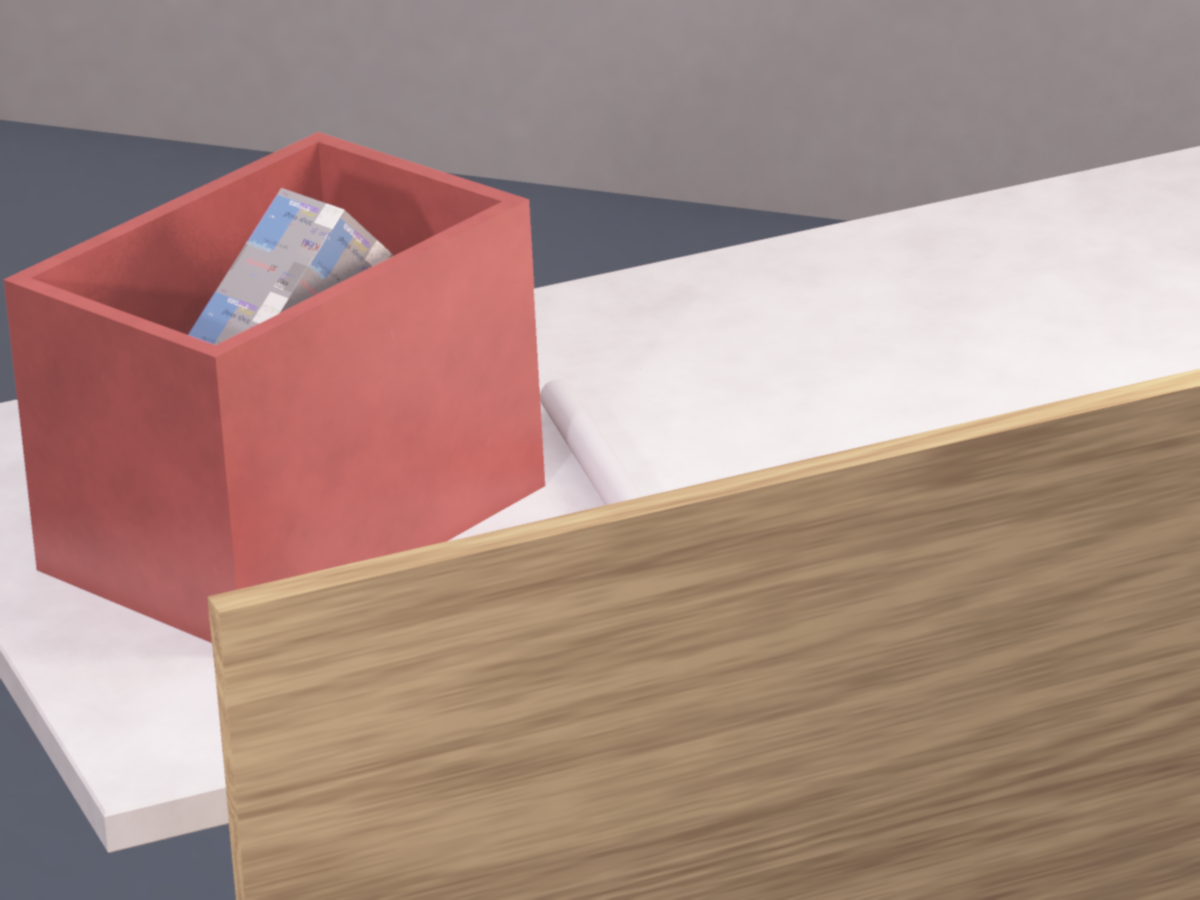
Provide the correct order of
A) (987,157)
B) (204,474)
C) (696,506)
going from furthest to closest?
1. (987,157)
2. (204,474)
3. (696,506)

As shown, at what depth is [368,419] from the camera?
129.84 inches

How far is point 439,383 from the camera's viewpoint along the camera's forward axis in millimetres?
3344

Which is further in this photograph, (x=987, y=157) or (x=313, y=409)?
(x=987, y=157)

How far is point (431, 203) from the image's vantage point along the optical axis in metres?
3.412

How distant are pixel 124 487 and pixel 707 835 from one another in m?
0.612

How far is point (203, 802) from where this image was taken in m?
3.119

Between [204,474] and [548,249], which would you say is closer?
[204,474]

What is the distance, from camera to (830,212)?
236.38 inches

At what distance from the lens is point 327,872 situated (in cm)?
275.5

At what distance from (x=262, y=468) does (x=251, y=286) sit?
0.458ft

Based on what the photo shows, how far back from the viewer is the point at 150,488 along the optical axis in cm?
326.5

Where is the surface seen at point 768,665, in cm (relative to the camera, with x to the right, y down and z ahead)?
(9.6, 12.3, 281.2)

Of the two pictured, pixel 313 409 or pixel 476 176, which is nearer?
pixel 313 409

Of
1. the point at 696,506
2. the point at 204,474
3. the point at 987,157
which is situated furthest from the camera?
the point at 987,157

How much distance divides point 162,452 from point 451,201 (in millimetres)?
297

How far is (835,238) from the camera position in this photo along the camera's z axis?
12.496 ft

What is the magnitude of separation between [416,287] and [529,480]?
0.211m

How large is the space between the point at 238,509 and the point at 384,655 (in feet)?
1.743

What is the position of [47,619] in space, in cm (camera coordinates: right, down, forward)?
(-37.1, 11.4, 332.4)

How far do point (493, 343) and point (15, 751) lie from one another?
5.587ft

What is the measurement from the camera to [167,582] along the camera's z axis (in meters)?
3.292

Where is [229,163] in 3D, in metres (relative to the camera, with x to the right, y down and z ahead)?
(-0.468, -0.362, 6.242)
